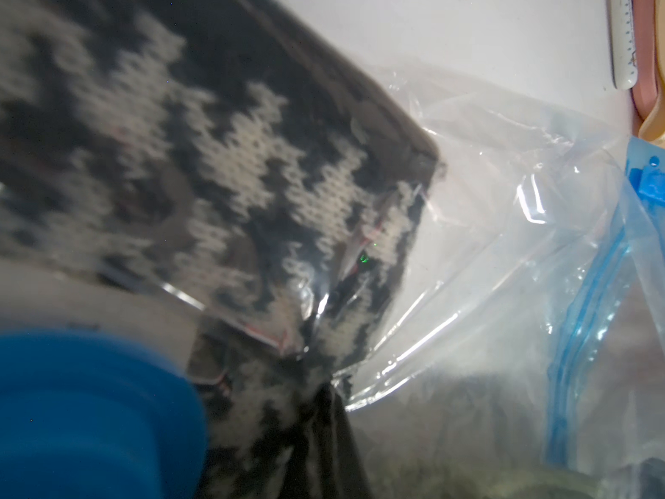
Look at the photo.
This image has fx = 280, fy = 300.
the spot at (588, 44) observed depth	0.207 meters
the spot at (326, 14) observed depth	0.097 meters
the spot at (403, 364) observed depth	0.121 meters
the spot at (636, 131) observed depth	0.245 meters
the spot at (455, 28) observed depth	0.135 meters
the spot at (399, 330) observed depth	0.121 meters
